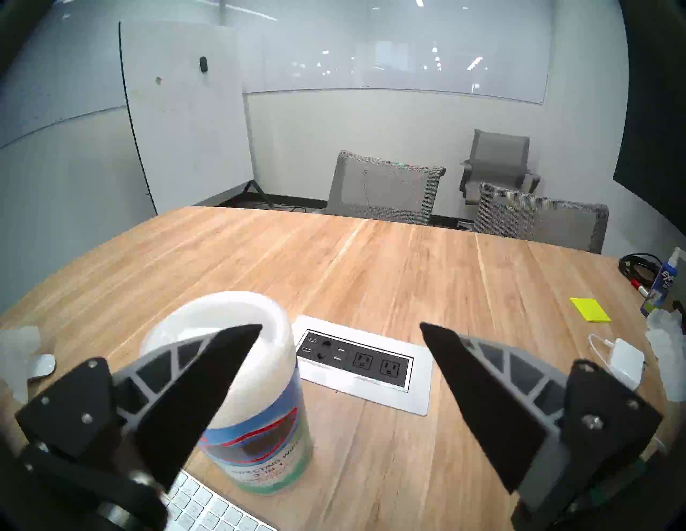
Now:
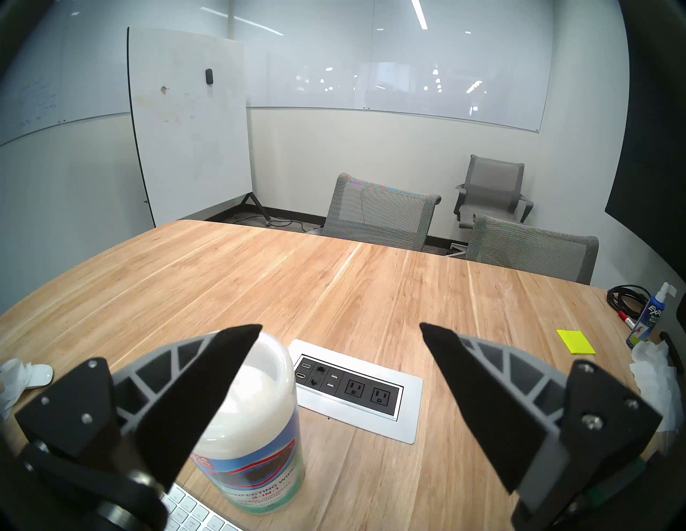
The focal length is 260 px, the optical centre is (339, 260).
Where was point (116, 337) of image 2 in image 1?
[119, 322]
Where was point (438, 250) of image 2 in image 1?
[445, 226]
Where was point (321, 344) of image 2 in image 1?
[327, 319]
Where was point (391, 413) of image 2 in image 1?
[402, 385]
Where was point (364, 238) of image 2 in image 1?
[368, 216]
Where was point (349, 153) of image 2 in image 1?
[349, 134]
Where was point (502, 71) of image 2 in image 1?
[502, 44]
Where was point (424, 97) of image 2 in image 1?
[425, 76]
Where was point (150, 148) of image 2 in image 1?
[148, 140]
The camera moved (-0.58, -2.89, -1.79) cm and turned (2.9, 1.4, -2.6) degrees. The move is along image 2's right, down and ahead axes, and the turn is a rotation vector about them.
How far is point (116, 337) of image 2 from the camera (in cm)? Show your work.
Match in image 1: (119, 322)
Lens distortion: too large to triangulate
Estimated depth ≈ 46.1 cm
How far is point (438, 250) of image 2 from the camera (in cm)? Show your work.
Match in image 1: (445, 226)
Lens distortion: small
Without the rotation = (445, 226) rotated by (-2.9, -1.4, 2.6) degrees = (438, 244)
Parallax in y = 244 - 250 = -6 px, too small to triangulate
Estimated depth ≈ 257.4 cm
